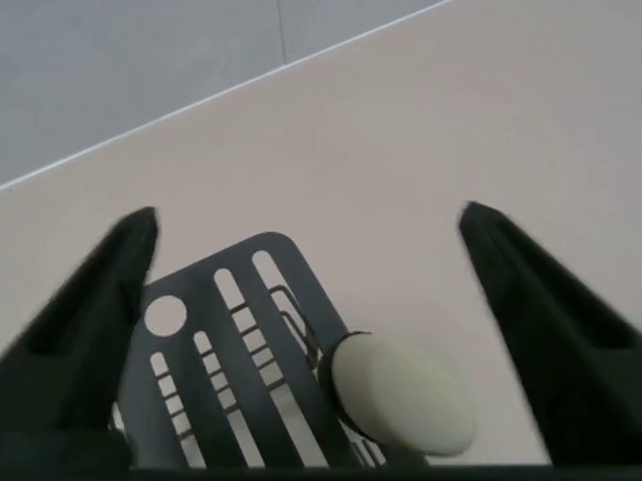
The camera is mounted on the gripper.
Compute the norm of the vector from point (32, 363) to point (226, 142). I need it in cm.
50.3cm
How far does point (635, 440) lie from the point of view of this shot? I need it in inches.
2.9in
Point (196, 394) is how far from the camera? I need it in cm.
16.5cm
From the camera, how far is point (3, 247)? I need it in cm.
46.7cm
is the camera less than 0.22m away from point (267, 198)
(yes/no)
No
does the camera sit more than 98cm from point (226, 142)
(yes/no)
No
